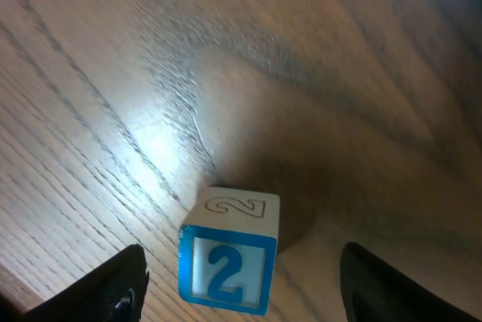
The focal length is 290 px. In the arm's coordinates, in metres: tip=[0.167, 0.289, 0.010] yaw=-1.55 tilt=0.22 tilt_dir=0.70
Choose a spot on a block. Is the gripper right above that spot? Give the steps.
Block: pixel (228, 228)
Going straight down, the gripper lands at: (238, 266)
Error right in the picture ≈ -0.002 m
Error up in the picture ≈ 0.017 m
Picture right, in the arm's axes = (cos(yaw), sin(yaw)) = (cos(-1.55), sin(-1.55)) = (0.021, -1.000)
Picture up, in the arm's axes = (-sin(yaw), cos(yaw)) = (1.000, 0.021)
Move = error right × picture right + error up × picture up = -0.002 × (0.021, -1.000) + 0.017 × (1.000, 0.021) = (0.017, 0.002) m
New position = tip + move = (0.167, 0.289) + (0.017, 0.002) = (0.184, 0.291) m
Length of the move = √(0.017² + 0.002²) = 0.017 m
Lined up (within 0.02 m)? 0.017 < 0.02, so yes
